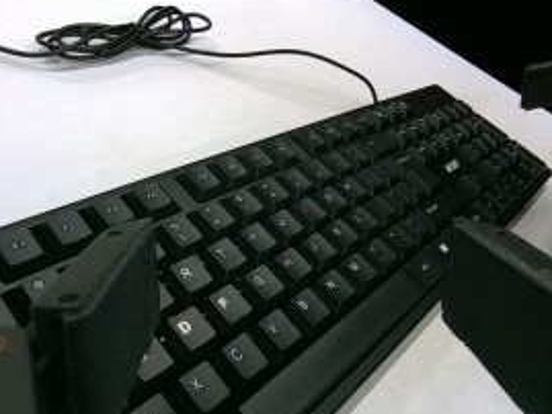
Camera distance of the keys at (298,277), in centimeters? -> 19.1 cm
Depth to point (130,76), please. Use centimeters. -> 29.5 cm
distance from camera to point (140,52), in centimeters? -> 32.1 cm
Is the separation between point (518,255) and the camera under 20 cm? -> yes
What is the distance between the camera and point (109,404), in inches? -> 2.8 in
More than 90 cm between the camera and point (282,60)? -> no
